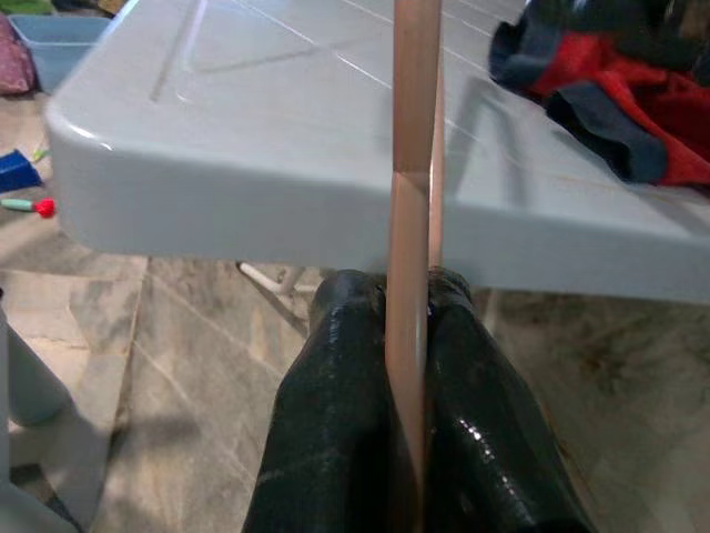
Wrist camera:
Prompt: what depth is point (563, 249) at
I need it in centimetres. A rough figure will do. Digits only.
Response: 17

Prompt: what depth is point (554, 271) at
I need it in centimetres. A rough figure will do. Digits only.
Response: 17

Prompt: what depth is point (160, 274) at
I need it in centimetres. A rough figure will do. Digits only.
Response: 104

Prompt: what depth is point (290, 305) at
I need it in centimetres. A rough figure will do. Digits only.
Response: 108

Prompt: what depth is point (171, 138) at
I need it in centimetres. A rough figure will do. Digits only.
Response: 12

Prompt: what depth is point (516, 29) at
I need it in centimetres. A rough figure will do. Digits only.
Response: 30

